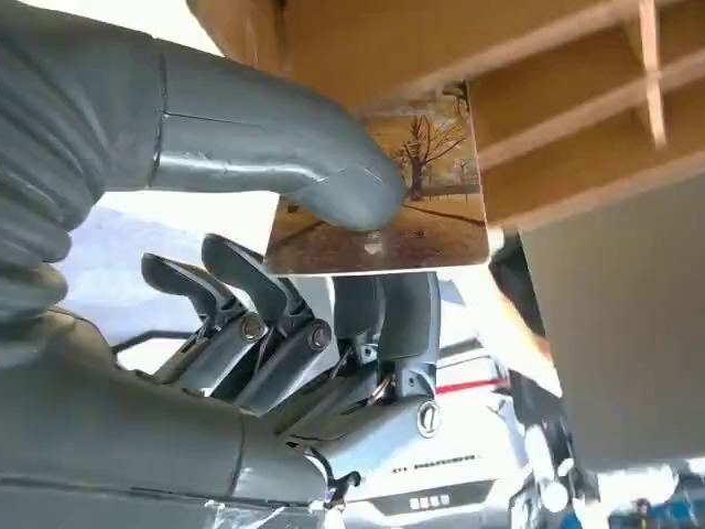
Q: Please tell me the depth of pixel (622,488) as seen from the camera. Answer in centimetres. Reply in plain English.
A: Looking through the camera, pixel (622,488) is about 161.2 cm away.
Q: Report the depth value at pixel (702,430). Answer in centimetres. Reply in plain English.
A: The z-distance from the camera to pixel (702,430) is 20.7 cm.
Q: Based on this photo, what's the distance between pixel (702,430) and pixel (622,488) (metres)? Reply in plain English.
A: Pixel (702,430) and pixel (622,488) are 1.769 m apart.
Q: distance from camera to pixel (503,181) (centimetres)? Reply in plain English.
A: Measured from the camera, pixel (503,181) is 18.9 cm away.
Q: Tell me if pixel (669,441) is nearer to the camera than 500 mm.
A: Yes.
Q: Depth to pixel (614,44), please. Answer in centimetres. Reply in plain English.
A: Along the camera's viewing axis, pixel (614,44) is 15.3 cm out.
